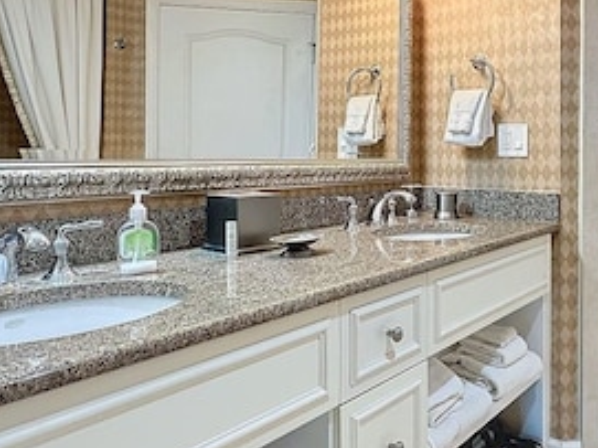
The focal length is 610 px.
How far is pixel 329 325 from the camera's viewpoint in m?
1.16

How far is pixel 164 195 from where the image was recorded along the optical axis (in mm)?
1593

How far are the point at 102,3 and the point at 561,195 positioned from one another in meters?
1.48

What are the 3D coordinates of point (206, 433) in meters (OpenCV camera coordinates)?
(-0.12, 0.30, 0.98)

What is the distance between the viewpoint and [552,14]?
6.16 ft

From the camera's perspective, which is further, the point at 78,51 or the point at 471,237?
the point at 471,237

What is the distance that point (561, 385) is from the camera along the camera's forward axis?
2.02 meters

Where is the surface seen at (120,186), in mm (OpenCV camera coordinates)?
(-384, -95, 1482)

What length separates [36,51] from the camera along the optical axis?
1.39 m

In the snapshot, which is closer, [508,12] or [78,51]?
[78,51]

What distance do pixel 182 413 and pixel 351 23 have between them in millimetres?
1493

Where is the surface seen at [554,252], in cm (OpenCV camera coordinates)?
(89, 10, 200)

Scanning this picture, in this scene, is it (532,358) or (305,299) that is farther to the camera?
(532,358)

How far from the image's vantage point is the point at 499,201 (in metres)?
2.10

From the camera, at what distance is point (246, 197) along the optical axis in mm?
1565

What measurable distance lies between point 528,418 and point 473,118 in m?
1.05

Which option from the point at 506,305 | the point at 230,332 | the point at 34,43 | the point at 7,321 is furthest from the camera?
the point at 506,305

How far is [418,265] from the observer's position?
134 cm

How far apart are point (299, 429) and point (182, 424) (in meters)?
0.36

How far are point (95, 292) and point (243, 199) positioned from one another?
426 mm

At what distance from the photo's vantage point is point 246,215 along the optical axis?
5.12 feet

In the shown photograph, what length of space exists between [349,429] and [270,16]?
1.20 metres

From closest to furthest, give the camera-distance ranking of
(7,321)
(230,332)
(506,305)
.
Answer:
(230,332), (7,321), (506,305)
